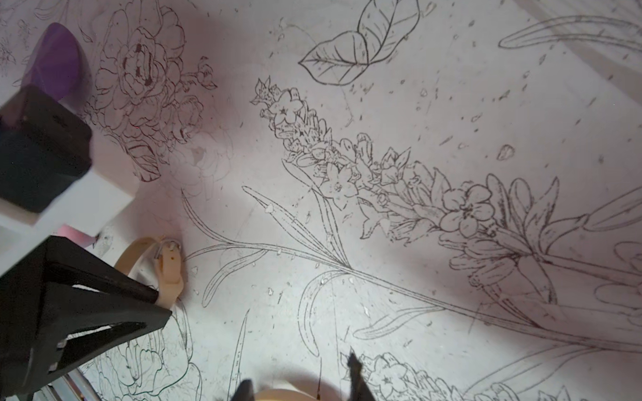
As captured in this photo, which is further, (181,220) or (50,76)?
(50,76)

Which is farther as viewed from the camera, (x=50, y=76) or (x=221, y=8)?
(x=50, y=76)

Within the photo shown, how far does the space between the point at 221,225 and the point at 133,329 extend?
0.269 feet

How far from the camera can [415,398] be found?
150 millimetres

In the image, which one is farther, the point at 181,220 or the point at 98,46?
the point at 98,46

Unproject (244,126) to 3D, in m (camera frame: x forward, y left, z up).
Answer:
(0.198, 0.049, 0.043)

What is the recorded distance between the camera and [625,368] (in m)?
0.121

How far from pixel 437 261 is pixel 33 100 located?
0.561 ft

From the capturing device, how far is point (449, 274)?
146 mm

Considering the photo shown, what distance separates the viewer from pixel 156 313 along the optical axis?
192 mm

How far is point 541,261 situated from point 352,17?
138 millimetres

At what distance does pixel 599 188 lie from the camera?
12.6 cm

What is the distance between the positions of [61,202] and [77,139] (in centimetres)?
2.3

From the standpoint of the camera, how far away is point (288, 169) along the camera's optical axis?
0.184 m

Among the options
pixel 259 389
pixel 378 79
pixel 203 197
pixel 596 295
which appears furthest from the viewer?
pixel 203 197

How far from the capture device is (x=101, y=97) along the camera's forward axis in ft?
0.869

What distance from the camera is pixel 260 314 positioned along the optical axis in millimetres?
190

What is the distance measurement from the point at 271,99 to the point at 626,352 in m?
0.191

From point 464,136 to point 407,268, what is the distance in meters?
0.062

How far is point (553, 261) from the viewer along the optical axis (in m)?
0.131

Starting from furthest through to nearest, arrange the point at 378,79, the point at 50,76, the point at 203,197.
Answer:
the point at 50,76
the point at 203,197
the point at 378,79

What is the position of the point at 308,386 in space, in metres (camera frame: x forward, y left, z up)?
(0.175, 0.007, -0.099)

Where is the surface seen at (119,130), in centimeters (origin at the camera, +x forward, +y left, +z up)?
(25.3, 16.7, 5.4)
